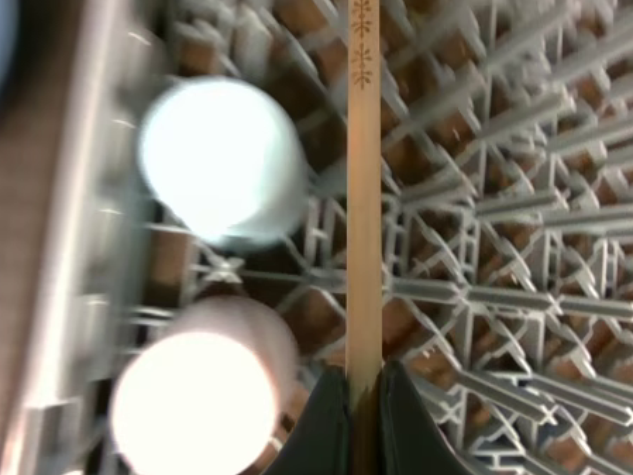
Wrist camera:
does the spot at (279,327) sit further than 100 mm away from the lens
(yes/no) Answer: yes
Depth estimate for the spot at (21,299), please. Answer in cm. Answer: ~25.1 cm
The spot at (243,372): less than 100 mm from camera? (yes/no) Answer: no
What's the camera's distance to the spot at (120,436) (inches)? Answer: ~6.7 in
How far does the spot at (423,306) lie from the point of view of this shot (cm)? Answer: ~28.5 cm
